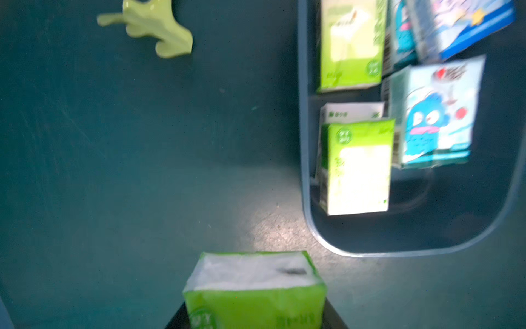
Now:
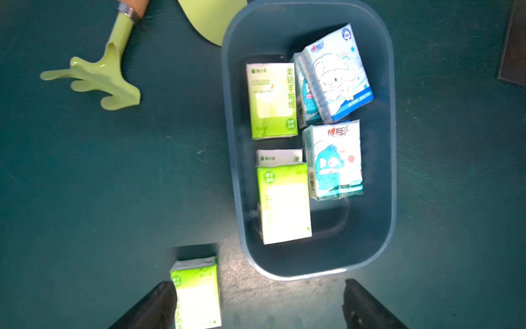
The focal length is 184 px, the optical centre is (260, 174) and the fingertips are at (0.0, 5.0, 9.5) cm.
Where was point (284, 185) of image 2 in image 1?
[362, 146]
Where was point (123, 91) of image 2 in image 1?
[175, 37]
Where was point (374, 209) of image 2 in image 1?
[476, 183]
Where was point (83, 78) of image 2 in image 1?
[135, 22]
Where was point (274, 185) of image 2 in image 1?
[349, 146]
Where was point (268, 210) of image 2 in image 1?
[337, 177]
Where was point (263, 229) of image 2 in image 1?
[328, 197]
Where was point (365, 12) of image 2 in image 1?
out of view
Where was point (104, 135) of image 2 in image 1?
[158, 87]
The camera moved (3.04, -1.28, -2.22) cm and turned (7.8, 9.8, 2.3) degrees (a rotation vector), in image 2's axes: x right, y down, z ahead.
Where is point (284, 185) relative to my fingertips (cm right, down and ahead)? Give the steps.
Match in image 1: (362, 146)
Lens distortion: small
Corrected for the turn = (362, 146) rotated by (-7.8, -9.8, -2.3) degrees = (323, 169)
Shift in x = 323 − 284 = 39 px
Pixels from centre = 323 − 260 = 63 px
Depth = (focal length × move right − pixels from centre × move ahead) ÷ shift = (184 × 3.04 − 63 × (-2.22)) ÷ 39 = (559.36 − (-139.86)) ÷ 39 = 699.22 ÷ 39 = 17.9 cm
Right of the camera = (x − centre x) × depth ÷ focal length = (284 − 260) × 17.9 ÷ 184 = 2.3 cm
Down from the camera = (y − centre y) × depth ÷ focal length = (185 − 174) × 17.9 ÷ 184 = 1.1 cm
Offset = (right, down, depth) − fingertips = (2.3, 1.1, 17.9) − (0.0, 5.0, 9.5) = (2.3, -3.9, 8.4) cm
Is that point where the fingertips would close? no
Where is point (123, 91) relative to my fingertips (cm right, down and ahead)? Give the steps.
Match in image 1: (175, 37)
Lens distortion: small
Corrected for the turn = (175, 37) rotated by (-7.8, -9.8, -2.3) degrees = (138, 66)
Shift in y = 66 − 91 = -25 px
Pixels from centre = 66 − 174 = -108 px
Depth = (focal length × move down − pixels from centre × move ahead) ÷ shift = (184 × (-1.28) − (-108) × (-2.22)) ÷ (-25) = (-235.52 − 239.76) ÷ (-25) = -475.28 ÷ (-25) = 19.0 cm
Right of the camera ≈ -14.1 cm
Down from the camera ≈ -8.0 cm
Offset = (right, down, depth) − fingertips = (-14.1, -8.0, 19.0) − (0.0, 5.0, 9.5) = (-14.1, -13.0, 9.5) cm
Is that point where the fingertips would close? no
